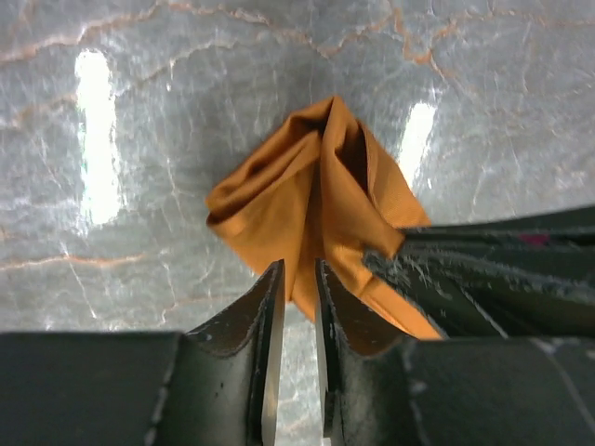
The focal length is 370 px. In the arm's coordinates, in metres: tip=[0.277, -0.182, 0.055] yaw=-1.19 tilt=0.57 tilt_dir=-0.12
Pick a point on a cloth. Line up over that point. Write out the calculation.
Cloth: at (329, 216)
Where the gripper would land: (279, 238)
Gap right in the image ≈ 0.013 m
Gap up in the image ≈ 0.022 m
Image right, in the arm's axes = (cos(yaw), sin(yaw)) = (cos(-1.19), sin(-1.19)) = (0.372, -0.928)
Image up, in the arm's axes = (-sin(yaw), cos(yaw)) = (0.928, 0.372)
Move = gap right × image right + gap up × image up = 0.013 × (0.372, -0.928) + 0.022 × (0.928, 0.372) = (0.025, -0.004) m
New position = tip + move = (0.277, -0.182) + (0.025, -0.004) = (0.302, -0.186) m
Length of the move = √(0.025² + (-0.004)²) = 0.025 m
Lined up before the move (within 0.02 m)? 0.025 ≥ 0.02, so no
